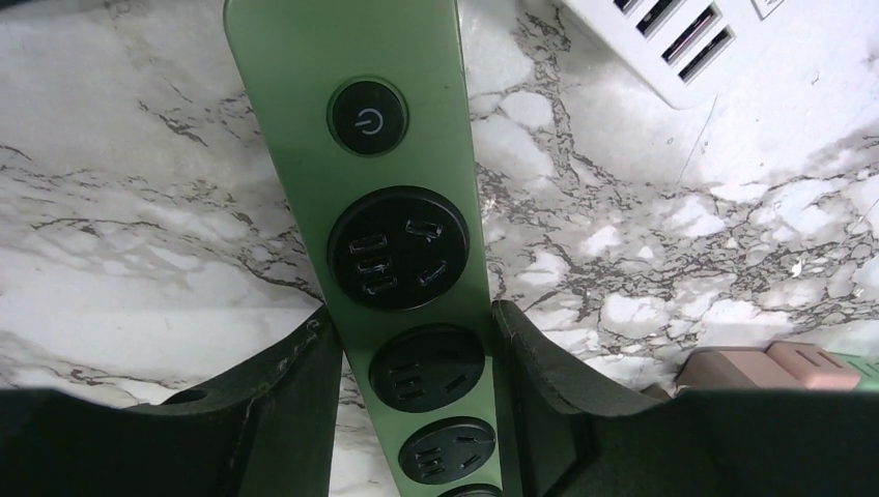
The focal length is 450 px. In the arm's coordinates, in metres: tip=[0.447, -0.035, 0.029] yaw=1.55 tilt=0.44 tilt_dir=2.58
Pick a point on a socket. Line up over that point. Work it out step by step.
Socket: pixel (428, 364)
Going straight down, the gripper lands at: (422, 310)
Gap right in the picture ≈ -0.002 m
Gap up in the picture ≈ -0.007 m
Picture right, in the arm's axes = (cos(yaw), sin(yaw)) = (cos(1.55), sin(1.55)) = (0.021, 1.000)
Picture up, in the arm's axes = (-sin(yaw), cos(yaw)) = (-1.000, 0.021)
Move = gap right × picture right + gap up × picture up = -0.002 × (0.021, 1.000) + (-0.007) × (-1.000, 0.021) = (0.007, -0.002) m
New position = tip + move = (0.447, -0.035) + (0.007, -0.002) = (0.454, -0.037) m
Distance to move = √(0.007² + (-0.002)²) = 0.007 m
Lined up to begin with (within 0.02 m)? 0.007 < 0.02, so yes
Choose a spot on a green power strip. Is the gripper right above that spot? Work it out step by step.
Green power strip: pixel (352, 64)
Going straight down, the gripper lands at: (422, 310)
Gap right in the picture ≈ -0.018 m
Gap up in the picture ≈ 0.079 m
Picture right, in the arm's axes = (cos(yaw), sin(yaw)) = (cos(1.55), sin(1.55)) = (0.021, 1.000)
Picture up, in the arm's axes = (-sin(yaw), cos(yaw)) = (-1.000, 0.021)
Move = gap right × picture right + gap up × picture up = -0.018 × (0.021, 1.000) + 0.079 × (-1.000, 0.021) = (-0.079, -0.016) m
New position = tip + move = (0.447, -0.035) + (-0.079, -0.016) = (0.368, -0.051) m
Distance to move = √((-0.079)² + (-0.016)²) = 0.081 m
Lined up (within 0.02 m)? 0.081 ≥ 0.02, so no
